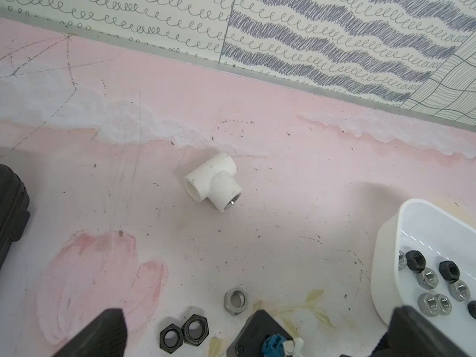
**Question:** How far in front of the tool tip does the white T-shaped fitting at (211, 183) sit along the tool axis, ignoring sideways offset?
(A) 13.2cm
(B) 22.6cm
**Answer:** (B)

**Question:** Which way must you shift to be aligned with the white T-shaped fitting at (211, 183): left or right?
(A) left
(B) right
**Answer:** (A)

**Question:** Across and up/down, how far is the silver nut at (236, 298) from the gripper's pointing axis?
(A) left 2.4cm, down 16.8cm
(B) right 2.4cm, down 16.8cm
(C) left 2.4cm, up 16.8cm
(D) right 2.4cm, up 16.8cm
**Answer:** (A)

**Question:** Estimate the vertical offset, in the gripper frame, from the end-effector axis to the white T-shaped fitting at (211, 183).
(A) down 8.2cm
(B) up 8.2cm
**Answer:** (A)

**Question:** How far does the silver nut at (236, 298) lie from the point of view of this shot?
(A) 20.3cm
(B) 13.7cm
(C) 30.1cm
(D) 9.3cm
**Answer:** (C)

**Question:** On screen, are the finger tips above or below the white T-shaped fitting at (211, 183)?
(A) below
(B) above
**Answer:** (A)

